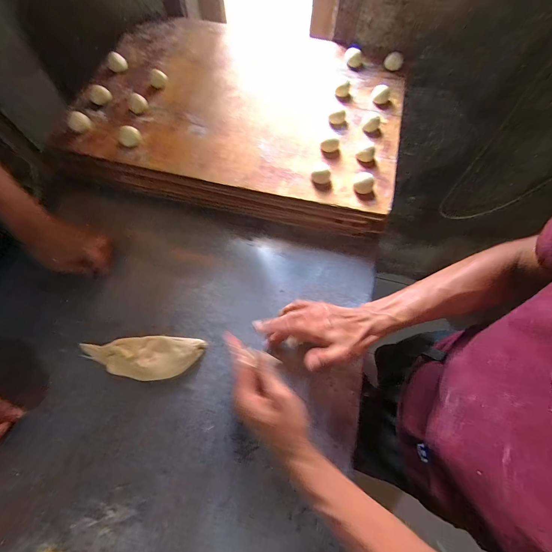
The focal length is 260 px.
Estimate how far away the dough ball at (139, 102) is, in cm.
48.4
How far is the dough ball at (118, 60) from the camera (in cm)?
52.2
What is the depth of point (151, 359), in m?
0.376
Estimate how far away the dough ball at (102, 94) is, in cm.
49.2
